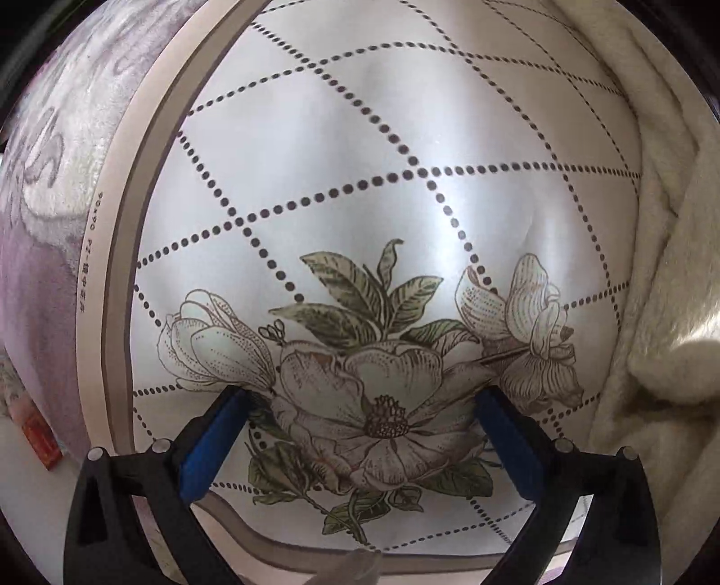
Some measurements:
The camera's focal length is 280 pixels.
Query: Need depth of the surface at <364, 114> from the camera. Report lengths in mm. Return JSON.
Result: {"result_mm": 94}
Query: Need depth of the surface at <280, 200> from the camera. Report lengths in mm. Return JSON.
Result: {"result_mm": 102}
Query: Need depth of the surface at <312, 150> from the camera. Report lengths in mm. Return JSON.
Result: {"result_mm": 98}
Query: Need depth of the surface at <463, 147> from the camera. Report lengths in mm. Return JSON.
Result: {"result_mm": 95}
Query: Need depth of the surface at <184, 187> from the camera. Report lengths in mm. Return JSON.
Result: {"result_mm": 101}
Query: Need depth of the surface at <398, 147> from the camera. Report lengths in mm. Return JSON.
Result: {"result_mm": 96}
